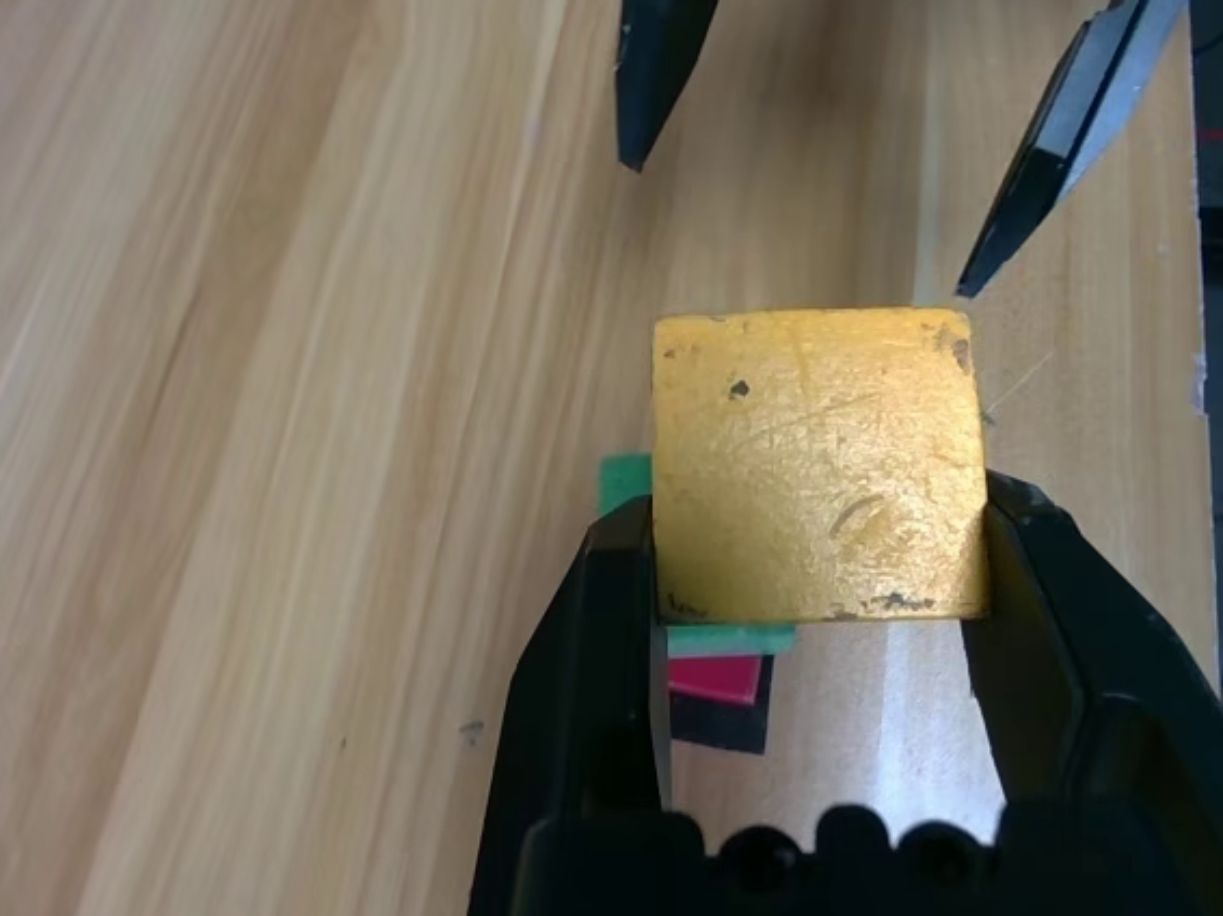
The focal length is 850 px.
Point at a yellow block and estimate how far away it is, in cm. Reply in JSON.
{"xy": [817, 452], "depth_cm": 10.0}
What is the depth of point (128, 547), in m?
0.270
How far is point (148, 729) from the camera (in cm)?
25.3
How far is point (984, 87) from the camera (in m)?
0.295
